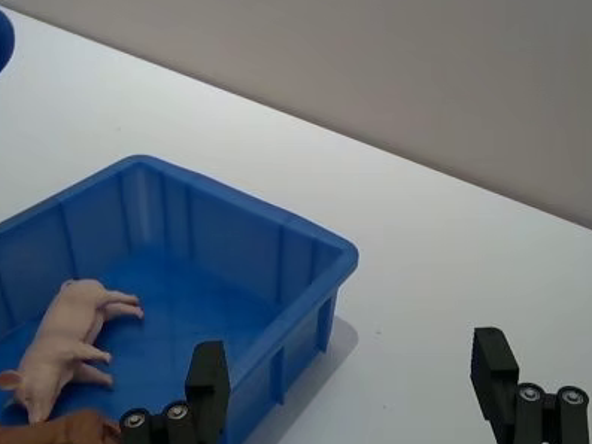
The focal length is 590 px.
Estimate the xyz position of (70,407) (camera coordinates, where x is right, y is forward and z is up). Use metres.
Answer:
(-0.121, 0.327, -0.100)

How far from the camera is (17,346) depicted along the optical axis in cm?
35.6

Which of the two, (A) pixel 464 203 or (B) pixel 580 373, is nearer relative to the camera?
(B) pixel 580 373

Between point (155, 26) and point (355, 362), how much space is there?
50.6 centimetres

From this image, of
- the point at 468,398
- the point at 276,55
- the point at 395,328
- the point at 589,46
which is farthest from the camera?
the point at 276,55

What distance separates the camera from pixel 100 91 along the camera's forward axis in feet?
2.13

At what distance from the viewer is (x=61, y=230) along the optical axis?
0.37m

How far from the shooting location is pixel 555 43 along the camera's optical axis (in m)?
0.45

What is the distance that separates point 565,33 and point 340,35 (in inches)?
8.21

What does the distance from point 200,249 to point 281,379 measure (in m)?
0.13

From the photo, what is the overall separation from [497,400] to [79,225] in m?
0.30

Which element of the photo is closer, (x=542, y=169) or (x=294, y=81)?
(x=542, y=169)

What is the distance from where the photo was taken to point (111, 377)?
0.34 meters

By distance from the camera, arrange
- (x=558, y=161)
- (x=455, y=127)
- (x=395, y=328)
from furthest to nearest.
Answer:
(x=455, y=127) → (x=558, y=161) → (x=395, y=328)

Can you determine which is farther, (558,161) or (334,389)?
(558,161)

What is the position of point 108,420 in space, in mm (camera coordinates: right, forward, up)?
(-94, 303, -100)

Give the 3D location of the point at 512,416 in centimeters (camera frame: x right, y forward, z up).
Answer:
(5.4, 14.5, -4.9)

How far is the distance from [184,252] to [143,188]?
0.05 meters

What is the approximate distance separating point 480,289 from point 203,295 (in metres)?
0.20

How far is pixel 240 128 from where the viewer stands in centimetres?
60.2

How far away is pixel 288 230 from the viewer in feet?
1.17

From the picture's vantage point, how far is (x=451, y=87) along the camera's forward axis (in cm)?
52.1

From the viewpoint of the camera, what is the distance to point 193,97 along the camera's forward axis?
65.2 cm
